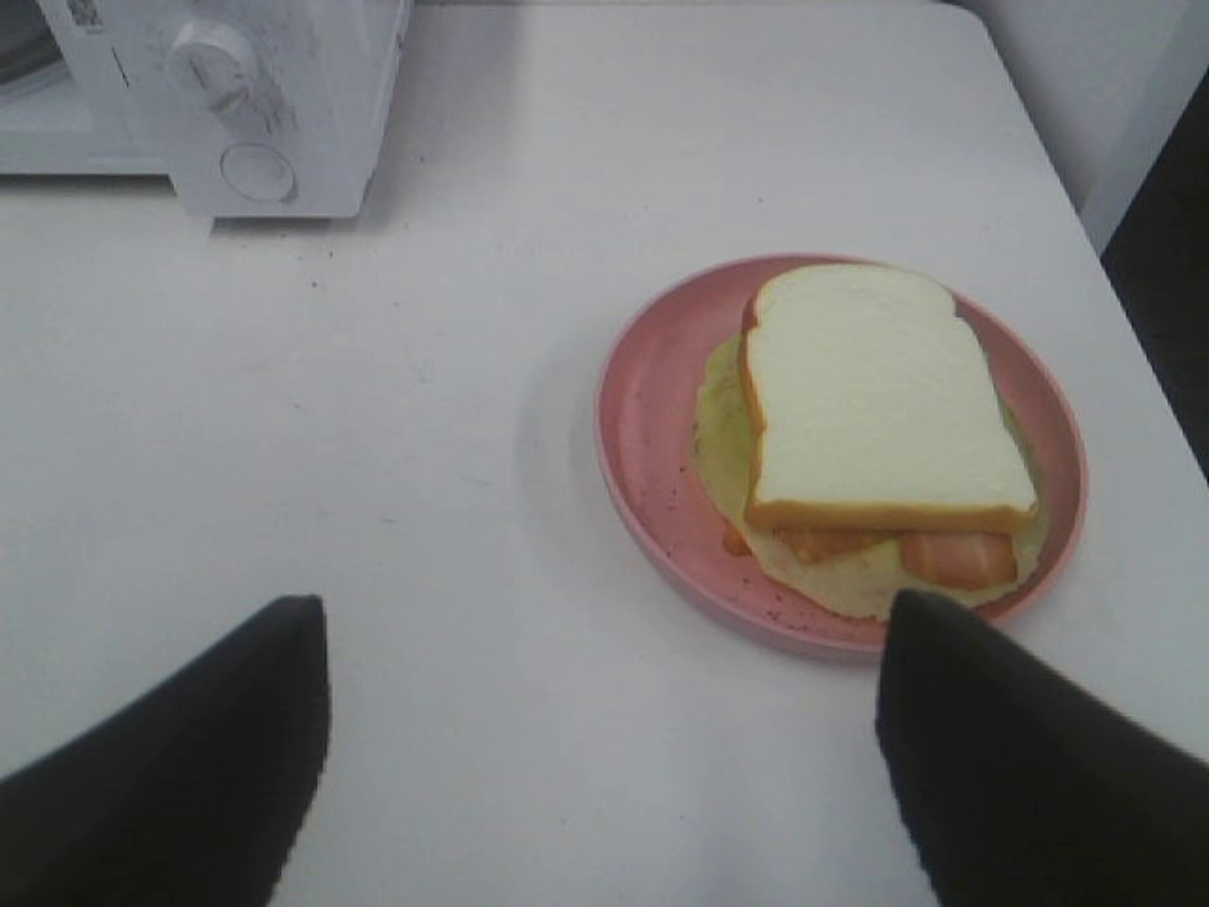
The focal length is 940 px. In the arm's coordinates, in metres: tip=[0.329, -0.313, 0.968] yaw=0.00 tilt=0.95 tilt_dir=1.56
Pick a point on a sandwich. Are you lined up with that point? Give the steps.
Sandwich: pixel (877, 407)
Spot straight below the gripper: (584, 902)
Error right in the picture ≈ 0.119 m
Error up in the picture ≈ 0.174 m
Picture right, in the arm's axes = (cos(yaw), sin(yaw)) = (cos(0.00), sin(0.00)) = (1.000, 0.000)
Picture up, in the arm's axes = (-sin(yaw), cos(yaw)) = (0.000, 1.000)
Move = error right * picture right + error up * picture up = 0.119 * (1.000, 0.000) + 0.174 * (0.000, 1.000) = (0.119, 0.174) m
Goal = tip + move = (0.329, -0.313) + (0.119, 0.174) = (0.448, -0.139) m
Distance to move = sqrt(0.119^2 + 0.174^2) = 0.211 m
Lined up (within 0.02 m)? 0.211 >= 0.02, so no
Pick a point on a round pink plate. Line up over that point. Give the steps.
Round pink plate: pixel (648, 482)
Spot straight below the gripper: (584, 902)
Error right in the picture ≈ 0.028 m
Error up in the picture ≈ 0.166 m
Picture right, in the arm's axes = (cos(yaw), sin(yaw)) = (cos(0.00), sin(0.00)) = (1.000, 0.000)
Picture up, in the arm's axes = (-sin(yaw), cos(yaw)) = (0.000, 1.000)
Move = error right * picture right + error up * picture up = 0.028 * (1.000, 0.000) + 0.166 * (0.000, 1.000) = (0.028, 0.166) m
Goal = tip + move = (0.329, -0.313) + (0.028, 0.166) = (0.357, -0.147) m
Distance to move = sqrt(0.028^2 + 0.166^2) = 0.168 m
Already lined up (within 0.02 m)? 0.168 >= 0.02, so no
